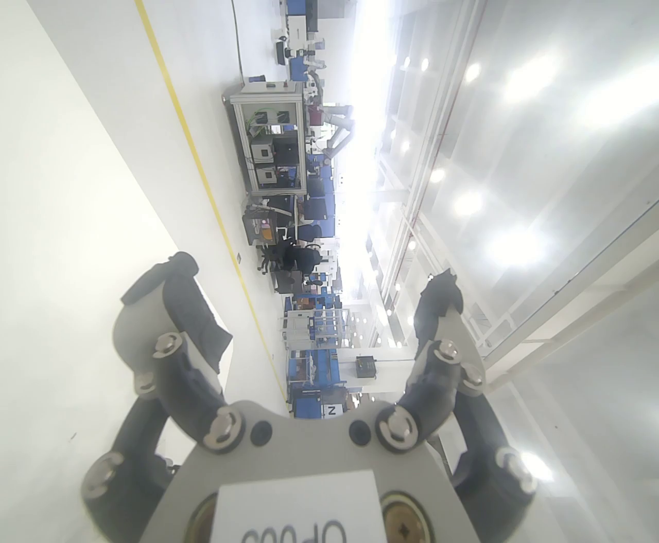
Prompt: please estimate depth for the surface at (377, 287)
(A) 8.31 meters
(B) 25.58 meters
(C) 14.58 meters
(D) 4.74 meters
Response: A

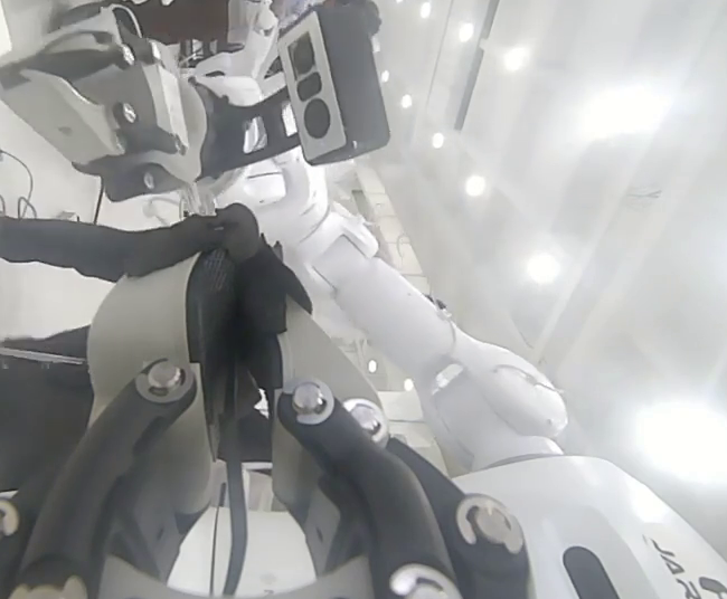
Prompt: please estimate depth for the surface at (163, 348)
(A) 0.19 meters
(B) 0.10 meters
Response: B

